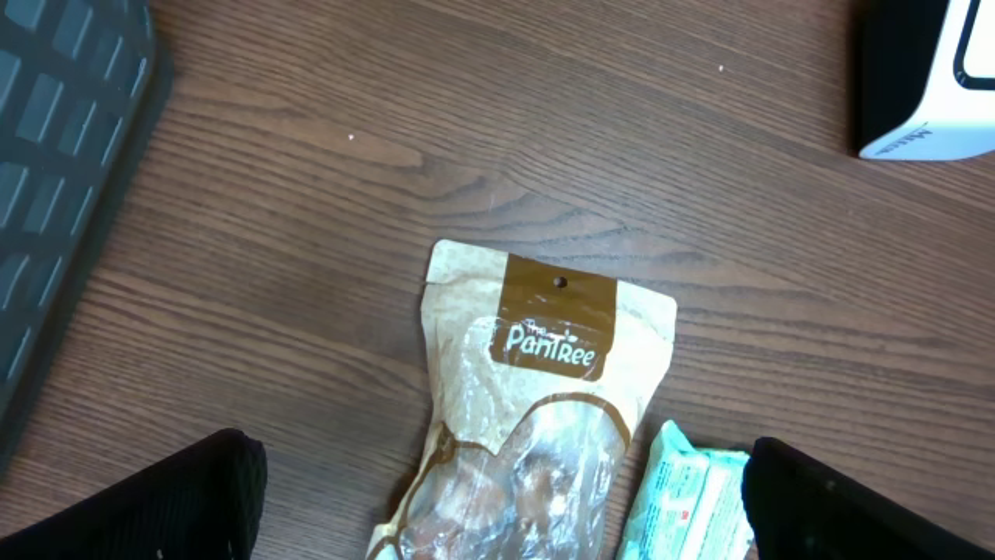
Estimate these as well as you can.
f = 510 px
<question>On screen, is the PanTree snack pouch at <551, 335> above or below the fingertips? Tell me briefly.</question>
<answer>The PanTree snack pouch at <551, 335> appears above the fingertips in the photo.</answer>
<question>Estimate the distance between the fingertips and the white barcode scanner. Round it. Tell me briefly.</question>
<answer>Something like 33cm.</answer>
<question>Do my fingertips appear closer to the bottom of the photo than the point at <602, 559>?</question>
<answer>No.</answer>
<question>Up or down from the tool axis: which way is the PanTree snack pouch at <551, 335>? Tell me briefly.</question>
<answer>Go down.</answer>
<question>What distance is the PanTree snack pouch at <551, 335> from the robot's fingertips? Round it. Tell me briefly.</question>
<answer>19cm in a straight line.</answer>
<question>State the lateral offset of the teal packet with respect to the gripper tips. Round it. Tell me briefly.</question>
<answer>Roughly 11cm to the right.</answer>
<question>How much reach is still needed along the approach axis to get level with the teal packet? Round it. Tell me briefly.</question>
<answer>13cm or so.</answer>
